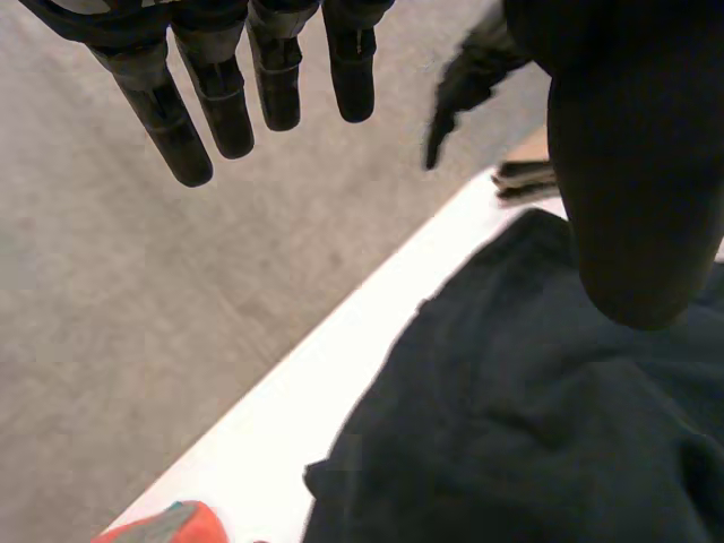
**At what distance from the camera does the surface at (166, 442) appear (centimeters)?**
approximately 69.4 centimeters

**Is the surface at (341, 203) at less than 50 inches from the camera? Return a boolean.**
true

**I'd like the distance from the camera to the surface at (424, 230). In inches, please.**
approximately 36.6 inches

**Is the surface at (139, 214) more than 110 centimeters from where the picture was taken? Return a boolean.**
false

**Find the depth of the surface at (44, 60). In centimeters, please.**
approximately 62.4 centimeters

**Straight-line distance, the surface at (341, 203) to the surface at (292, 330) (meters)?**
approximately 0.263 meters

